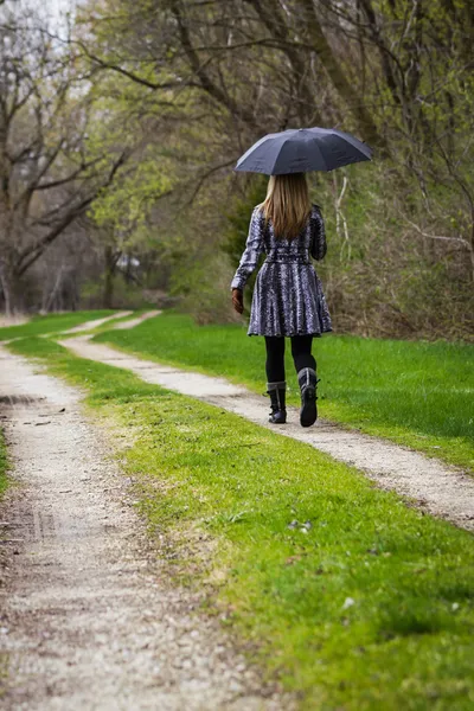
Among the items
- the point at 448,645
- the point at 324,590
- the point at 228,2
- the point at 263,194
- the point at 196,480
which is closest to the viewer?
the point at 448,645

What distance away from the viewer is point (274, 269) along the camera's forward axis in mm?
16437

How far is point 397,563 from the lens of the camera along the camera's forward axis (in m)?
8.09

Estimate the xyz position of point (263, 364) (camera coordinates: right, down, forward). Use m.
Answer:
(0.43, 0.14, 29.44)

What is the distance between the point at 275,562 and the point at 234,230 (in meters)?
46.5

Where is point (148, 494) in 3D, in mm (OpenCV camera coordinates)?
(-593, 935, 12266)

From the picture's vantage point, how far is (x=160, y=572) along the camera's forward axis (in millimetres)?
9016

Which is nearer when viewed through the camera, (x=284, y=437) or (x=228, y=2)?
(x=284, y=437)

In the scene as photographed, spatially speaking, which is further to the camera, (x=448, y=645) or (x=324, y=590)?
(x=324, y=590)

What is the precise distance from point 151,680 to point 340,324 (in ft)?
113

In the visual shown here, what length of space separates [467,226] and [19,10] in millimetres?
45142

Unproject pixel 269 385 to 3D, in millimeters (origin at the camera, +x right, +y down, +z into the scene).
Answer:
(311, 288, 17422)

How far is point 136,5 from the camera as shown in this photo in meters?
41.7

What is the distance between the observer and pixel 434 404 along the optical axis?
1841 cm

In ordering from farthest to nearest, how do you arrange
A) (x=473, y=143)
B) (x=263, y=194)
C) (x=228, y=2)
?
1. (x=263, y=194)
2. (x=228, y=2)
3. (x=473, y=143)

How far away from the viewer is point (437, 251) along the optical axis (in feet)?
111

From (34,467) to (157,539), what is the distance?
4553mm

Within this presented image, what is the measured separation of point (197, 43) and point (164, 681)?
43601 mm

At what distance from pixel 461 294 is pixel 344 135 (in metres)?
15.9

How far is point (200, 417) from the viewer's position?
58.2ft

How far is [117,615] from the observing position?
787 centimetres

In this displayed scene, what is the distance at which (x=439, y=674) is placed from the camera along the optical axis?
5.87 metres

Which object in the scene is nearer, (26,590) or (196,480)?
(26,590)
